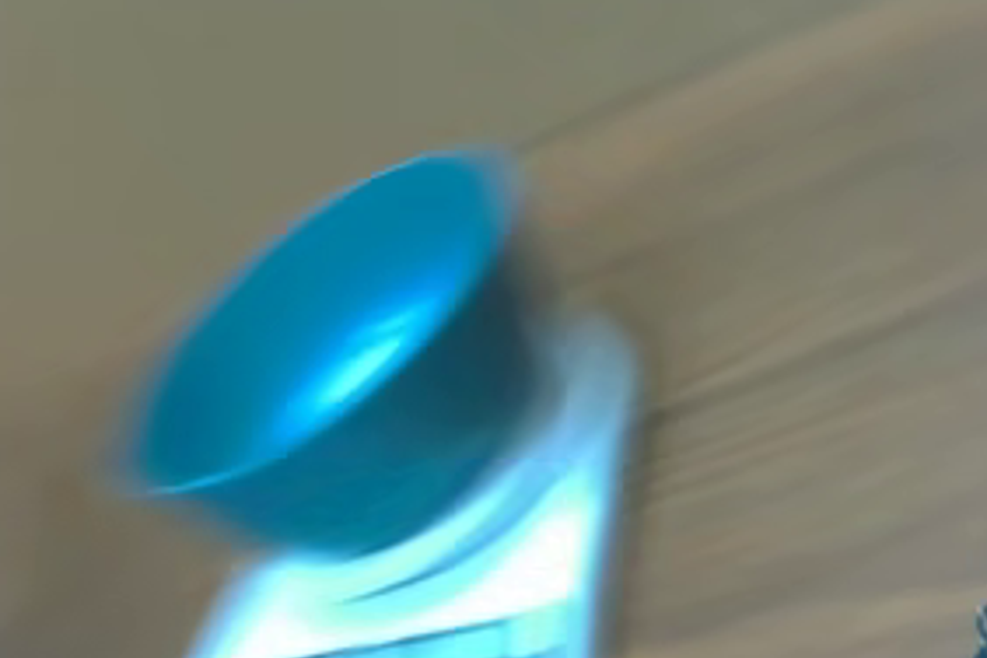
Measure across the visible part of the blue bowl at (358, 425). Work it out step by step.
Physical size ≈ 13.3 cm
Edges: (218, 516), (517, 217)
Size in the image = √((517 − 218)² + (516 − 217)²) = 423 px
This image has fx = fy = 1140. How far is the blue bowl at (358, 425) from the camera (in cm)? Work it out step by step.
Depth = focal length × physical size ÷ size in the image = 1140 × 13.3 ÷ 423 = 35.8 cm
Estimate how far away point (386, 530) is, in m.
0.364
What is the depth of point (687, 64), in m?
0.640
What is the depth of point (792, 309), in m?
0.415
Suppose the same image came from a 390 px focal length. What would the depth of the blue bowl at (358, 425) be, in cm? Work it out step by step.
Depth = focal length × physical size ÷ size in the image = 390 × 13.3 ÷ 423 = 12.3 cm
